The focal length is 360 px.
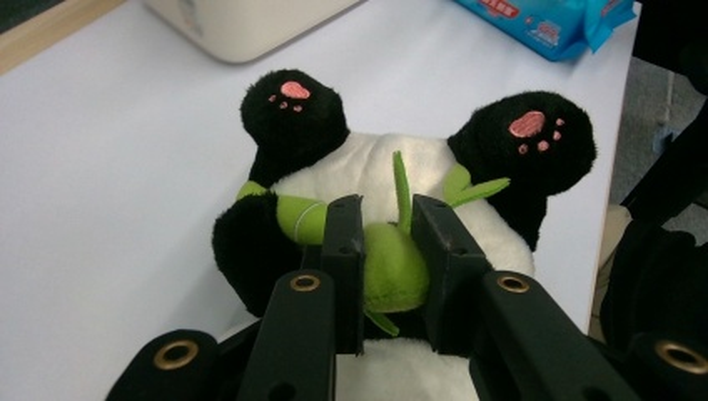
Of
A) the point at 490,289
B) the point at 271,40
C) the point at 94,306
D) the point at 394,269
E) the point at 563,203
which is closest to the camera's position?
the point at 490,289

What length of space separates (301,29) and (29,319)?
31.9cm

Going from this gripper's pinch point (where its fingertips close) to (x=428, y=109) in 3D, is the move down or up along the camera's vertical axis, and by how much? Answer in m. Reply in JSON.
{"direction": "up", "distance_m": 0.094}

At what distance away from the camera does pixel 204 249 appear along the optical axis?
9.87 inches

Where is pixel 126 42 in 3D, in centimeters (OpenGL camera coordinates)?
(-21.8, 15.1, -34.4)

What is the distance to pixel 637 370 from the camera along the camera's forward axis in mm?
55

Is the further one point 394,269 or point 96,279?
point 96,279

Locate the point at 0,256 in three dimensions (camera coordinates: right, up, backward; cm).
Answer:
(-22.9, -3.6, -23.4)

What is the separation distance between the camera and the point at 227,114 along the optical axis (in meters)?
0.313

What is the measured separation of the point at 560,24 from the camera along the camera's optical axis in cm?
37.1

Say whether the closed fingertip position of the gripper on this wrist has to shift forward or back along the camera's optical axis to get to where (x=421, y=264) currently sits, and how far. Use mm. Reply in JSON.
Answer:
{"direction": "back", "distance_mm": 20}

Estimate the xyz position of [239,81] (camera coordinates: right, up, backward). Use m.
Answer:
(-0.106, 0.111, -0.334)

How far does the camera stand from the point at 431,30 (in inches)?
15.97

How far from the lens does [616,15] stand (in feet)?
1.293

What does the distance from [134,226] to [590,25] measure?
1.484 feet

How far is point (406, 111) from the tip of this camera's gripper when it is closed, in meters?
0.246

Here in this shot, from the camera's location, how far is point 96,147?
0.283 m

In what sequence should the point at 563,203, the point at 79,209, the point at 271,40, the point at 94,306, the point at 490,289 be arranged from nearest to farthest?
the point at 490,289, the point at 94,306, the point at 79,209, the point at 563,203, the point at 271,40

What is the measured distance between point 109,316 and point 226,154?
0.453ft

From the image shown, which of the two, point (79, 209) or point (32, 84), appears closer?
point (79, 209)

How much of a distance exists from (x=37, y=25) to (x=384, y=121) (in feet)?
1.093

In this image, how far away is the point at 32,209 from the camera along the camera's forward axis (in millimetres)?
252

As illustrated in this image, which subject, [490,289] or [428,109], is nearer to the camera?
[490,289]

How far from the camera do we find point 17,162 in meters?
0.269

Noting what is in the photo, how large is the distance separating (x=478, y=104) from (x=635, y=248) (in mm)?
267

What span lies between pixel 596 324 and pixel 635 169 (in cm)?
125.8

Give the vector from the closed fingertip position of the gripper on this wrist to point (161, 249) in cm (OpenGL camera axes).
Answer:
(-14.2, -2.6, -13.4)
